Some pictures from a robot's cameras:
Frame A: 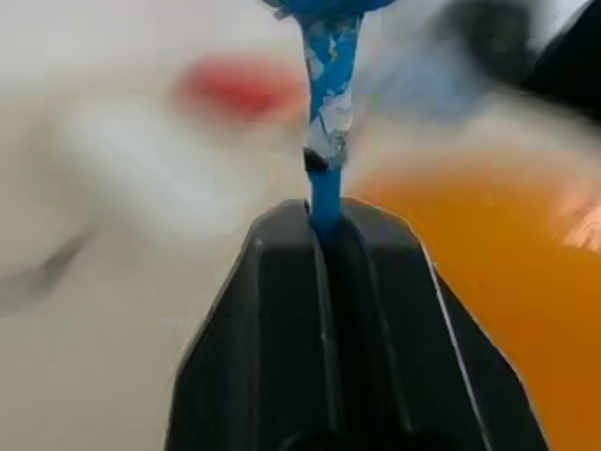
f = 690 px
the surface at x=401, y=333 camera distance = 6.7 centimeters
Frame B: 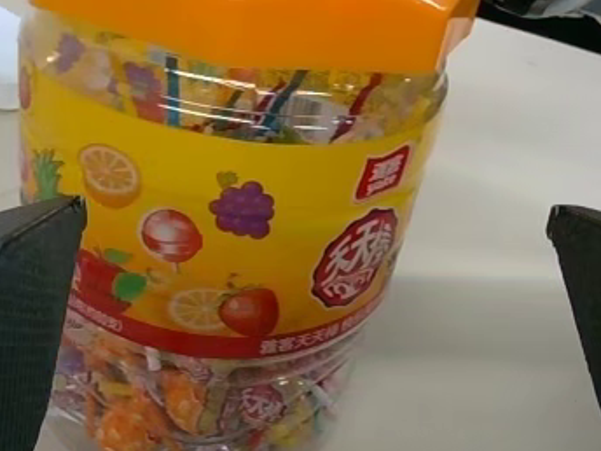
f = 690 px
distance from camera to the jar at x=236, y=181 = 17.7 centimeters
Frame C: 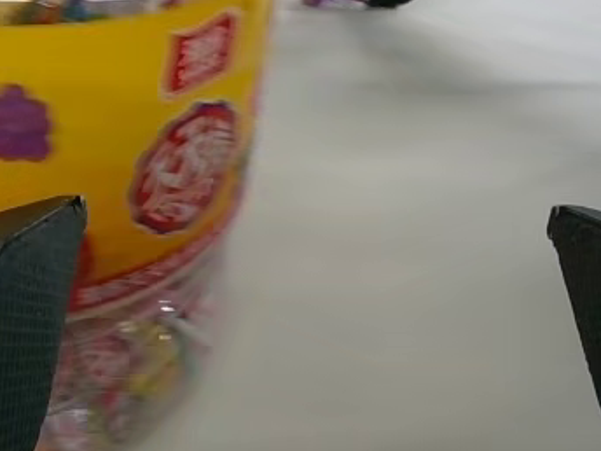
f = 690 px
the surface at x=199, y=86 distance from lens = 15.0 centimeters
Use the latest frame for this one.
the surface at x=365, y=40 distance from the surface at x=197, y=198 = 34.7 centimeters
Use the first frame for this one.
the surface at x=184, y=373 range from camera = 6.7 centimeters
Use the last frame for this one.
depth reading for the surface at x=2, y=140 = 12.8 centimeters
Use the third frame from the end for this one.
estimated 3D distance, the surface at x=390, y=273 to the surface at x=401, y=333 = 0.8 centimeters
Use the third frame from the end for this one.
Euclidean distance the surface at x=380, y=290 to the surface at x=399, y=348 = 0.7 centimeters
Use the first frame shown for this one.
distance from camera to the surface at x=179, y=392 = 6.5 centimeters
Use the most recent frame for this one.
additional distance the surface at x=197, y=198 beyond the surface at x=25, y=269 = 9.7 centimeters
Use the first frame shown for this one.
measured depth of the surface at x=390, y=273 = 7.3 centimeters
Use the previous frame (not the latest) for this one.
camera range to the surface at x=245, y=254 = 19.3 centimeters
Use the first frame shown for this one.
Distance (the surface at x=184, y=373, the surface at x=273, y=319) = 1.0 centimeters
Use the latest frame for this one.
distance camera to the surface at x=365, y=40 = 49.0 centimeters
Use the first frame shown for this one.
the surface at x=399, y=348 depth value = 6.6 centimeters
